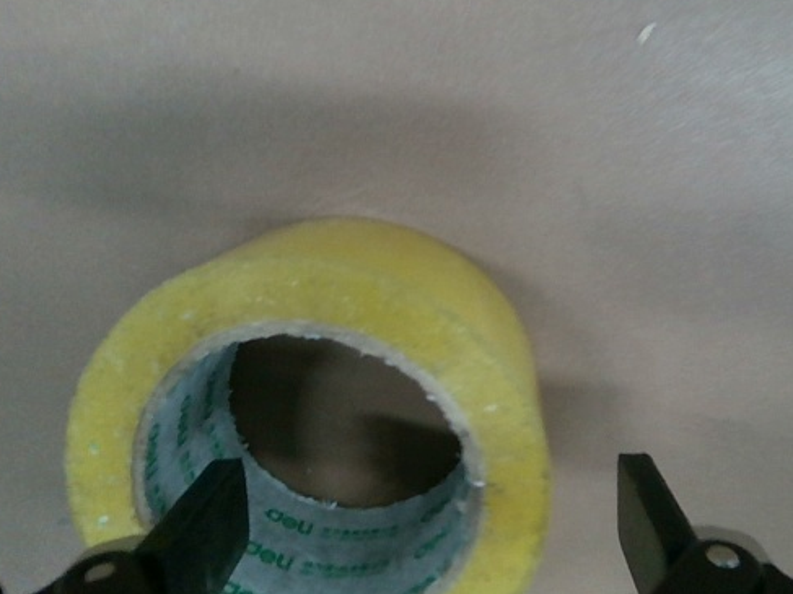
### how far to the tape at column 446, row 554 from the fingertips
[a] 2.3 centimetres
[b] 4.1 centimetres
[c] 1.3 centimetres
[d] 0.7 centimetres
a

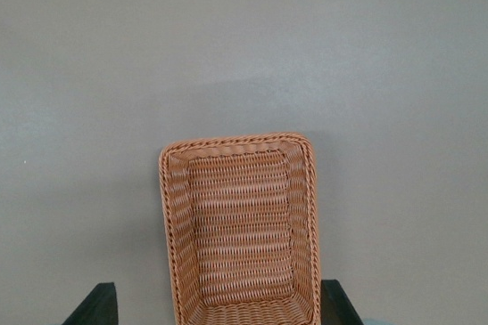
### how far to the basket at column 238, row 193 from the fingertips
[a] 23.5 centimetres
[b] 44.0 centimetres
b

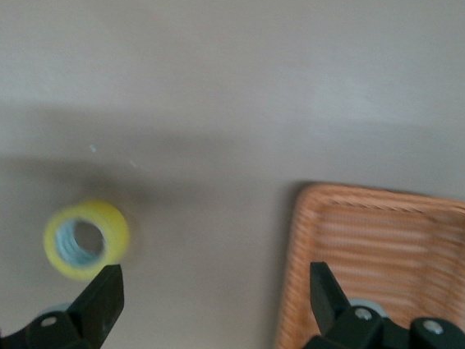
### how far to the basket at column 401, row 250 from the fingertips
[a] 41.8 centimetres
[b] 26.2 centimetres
a

